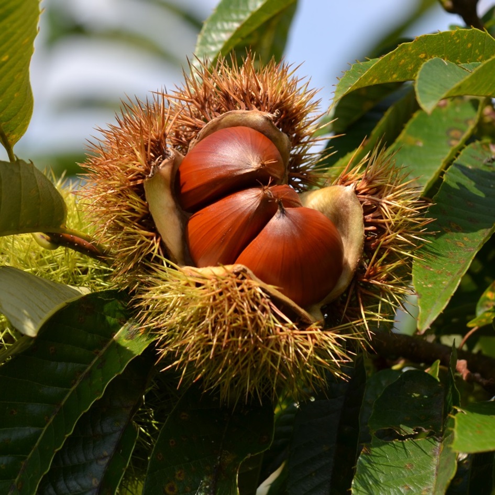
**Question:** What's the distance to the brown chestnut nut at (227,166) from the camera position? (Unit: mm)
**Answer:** About 253 millimetres

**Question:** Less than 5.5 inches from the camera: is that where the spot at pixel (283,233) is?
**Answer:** No

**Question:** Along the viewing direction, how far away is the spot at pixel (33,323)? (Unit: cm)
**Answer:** About 23 centimetres

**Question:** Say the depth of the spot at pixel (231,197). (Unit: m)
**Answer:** About 0.25 metres

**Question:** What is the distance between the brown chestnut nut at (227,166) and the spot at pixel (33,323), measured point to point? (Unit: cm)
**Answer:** About 7 centimetres

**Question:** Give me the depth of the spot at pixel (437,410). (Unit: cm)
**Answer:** About 26 centimetres

